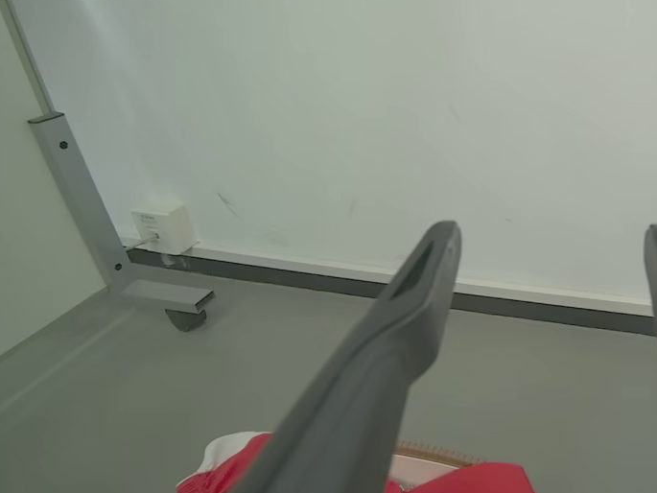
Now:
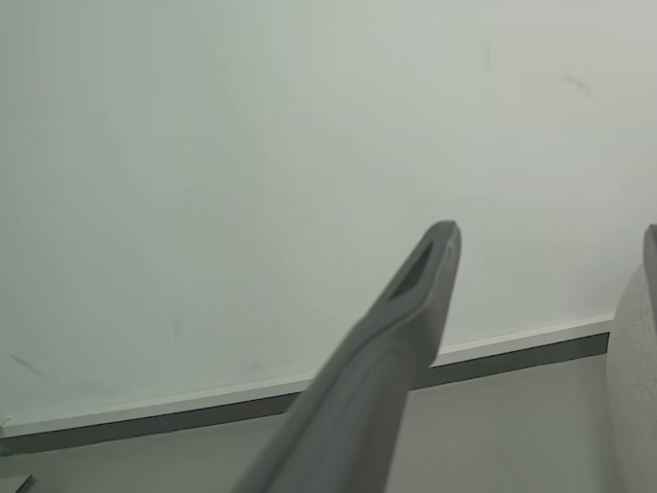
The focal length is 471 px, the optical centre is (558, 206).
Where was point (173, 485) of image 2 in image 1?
[317, 334]
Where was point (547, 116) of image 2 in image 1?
out of view
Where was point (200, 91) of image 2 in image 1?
[437, 12]
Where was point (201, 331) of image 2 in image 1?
[372, 215]
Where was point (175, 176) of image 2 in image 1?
[395, 79]
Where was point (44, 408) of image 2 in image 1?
[229, 241]
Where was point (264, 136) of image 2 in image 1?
[476, 63]
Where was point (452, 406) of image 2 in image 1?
[557, 343]
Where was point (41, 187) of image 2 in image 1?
[287, 62]
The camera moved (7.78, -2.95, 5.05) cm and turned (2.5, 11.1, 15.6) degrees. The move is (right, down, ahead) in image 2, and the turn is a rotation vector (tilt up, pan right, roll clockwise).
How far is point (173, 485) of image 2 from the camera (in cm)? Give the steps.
In image 1: (317, 334)
Lens distortion: too large to triangulate
Depth by eye ≈ 64.9 cm
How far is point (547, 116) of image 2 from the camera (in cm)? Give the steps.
In image 1: out of view, so can't triangulate
Depth by eye ≈ 58.5 cm
